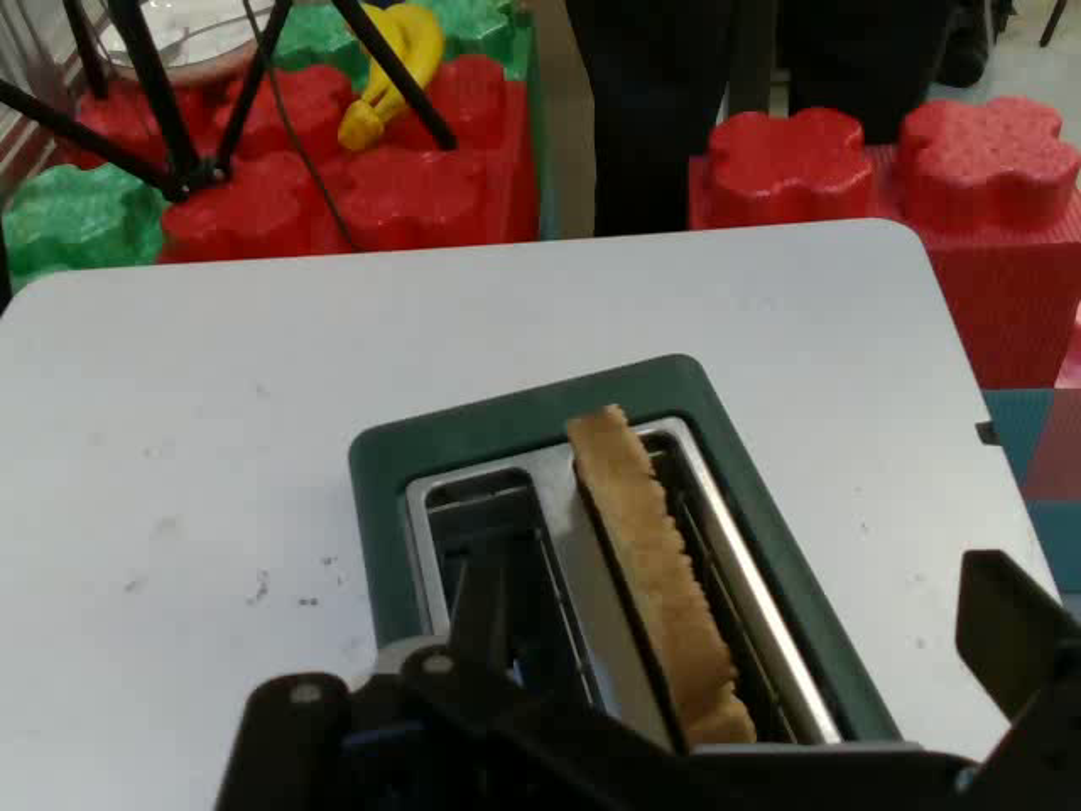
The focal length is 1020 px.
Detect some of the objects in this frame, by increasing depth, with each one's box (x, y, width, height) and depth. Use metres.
bread slice: [568, 406, 187, 341], 0.249 m
red toy block: [897, 98, 184, 133], 0.785 m
red toy block: [691, 108, 181, 120], 0.811 m
black tripod: [0, 0, 456, 309], 0.847 m
red toy block: [159, 152, 189, 110], 0.849 m
green toy block: [3, 164, 164, 127], 0.870 m
yellow banana: [338, 3, 106, 147], 0.908 m
red toy block: [64, 79, 152, 90], 0.943 m
red toy block: [213, 64, 140, 98], 0.949 m
white plate: [101, 0, 173, 86], 0.976 m
yellow banana: [361, 3, 46, 100], 0.989 m
green toy block: [275, 5, 93, 86], 1.030 m

